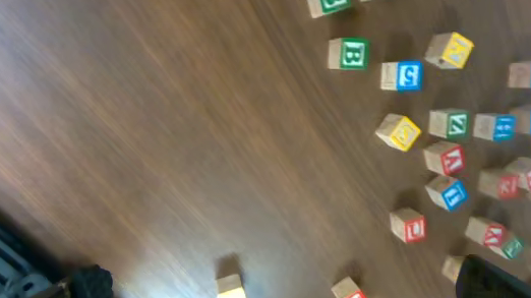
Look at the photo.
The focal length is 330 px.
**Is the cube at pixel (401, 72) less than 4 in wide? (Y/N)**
Y

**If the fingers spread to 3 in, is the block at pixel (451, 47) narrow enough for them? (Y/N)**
Y

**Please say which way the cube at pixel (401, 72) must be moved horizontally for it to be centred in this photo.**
left

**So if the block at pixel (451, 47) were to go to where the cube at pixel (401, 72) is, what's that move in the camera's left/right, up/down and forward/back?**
2.3 in left, then 1.2 in down, then 0.3 in back

